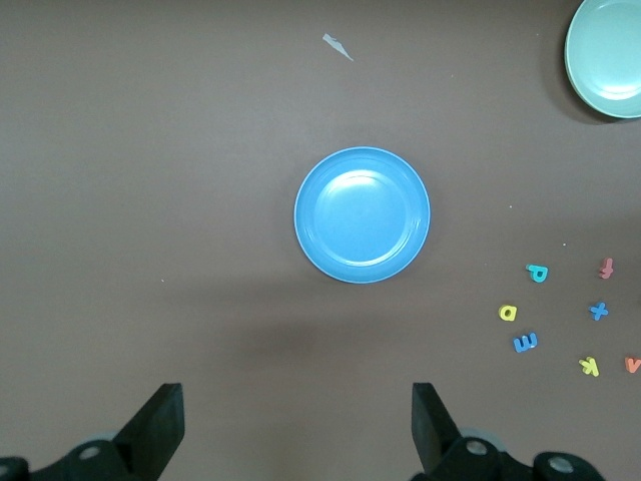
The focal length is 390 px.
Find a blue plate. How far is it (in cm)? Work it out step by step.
Pixel: (362, 210)
Edges: (313, 263), (410, 167)
Size in the image = √((410 − 313)² + (263 − 167)²) = 136 px
True size ≈ 19.6 cm
Distance = focal length × true size ÷ size in the image = 390 × 19.6 ÷ 136 = 56.2 cm
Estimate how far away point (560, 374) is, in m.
0.63
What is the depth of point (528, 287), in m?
0.61
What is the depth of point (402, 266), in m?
0.57
